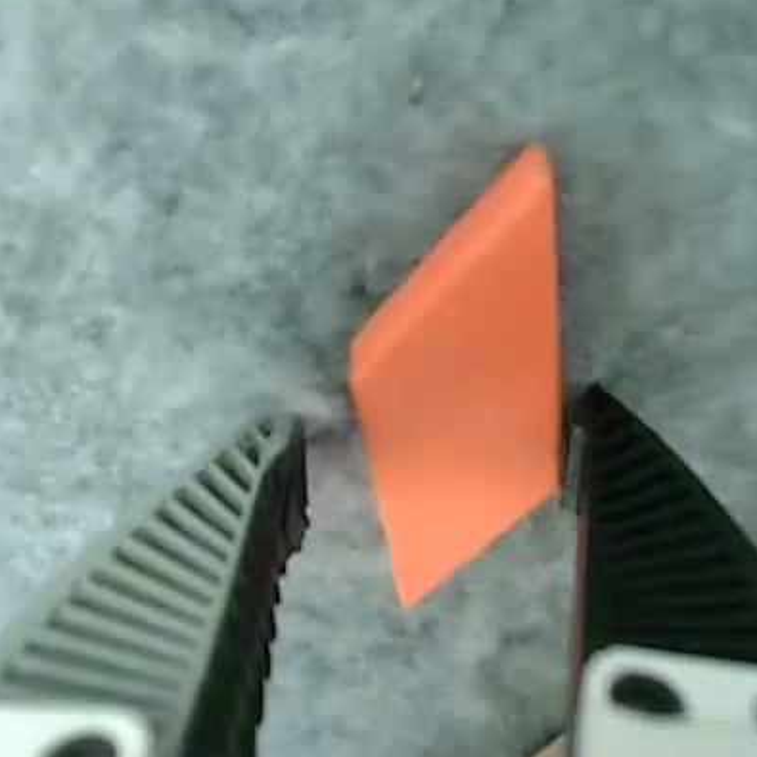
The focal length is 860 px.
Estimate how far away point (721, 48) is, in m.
0.087
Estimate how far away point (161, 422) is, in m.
0.120
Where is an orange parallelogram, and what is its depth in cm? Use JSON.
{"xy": [455, 363], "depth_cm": 10.3}
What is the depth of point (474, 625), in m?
0.142
